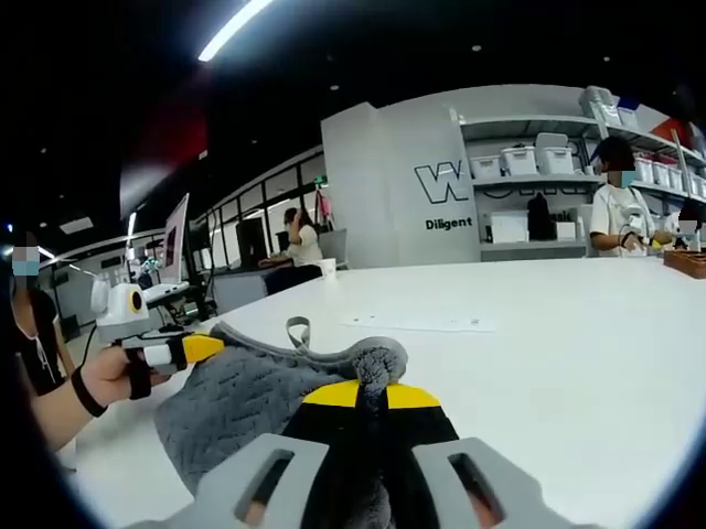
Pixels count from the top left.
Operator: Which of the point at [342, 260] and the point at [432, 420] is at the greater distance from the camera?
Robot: point at [342, 260]
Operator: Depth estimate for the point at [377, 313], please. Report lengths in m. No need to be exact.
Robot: 0.5
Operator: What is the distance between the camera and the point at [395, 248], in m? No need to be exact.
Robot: 2.7
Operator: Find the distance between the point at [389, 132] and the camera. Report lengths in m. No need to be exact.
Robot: 2.4
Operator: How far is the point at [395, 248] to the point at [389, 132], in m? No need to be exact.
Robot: 1.4
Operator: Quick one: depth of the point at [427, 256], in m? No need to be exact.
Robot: 2.6
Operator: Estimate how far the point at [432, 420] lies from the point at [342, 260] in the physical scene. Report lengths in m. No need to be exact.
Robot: 2.2
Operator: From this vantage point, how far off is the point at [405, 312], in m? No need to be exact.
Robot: 0.5
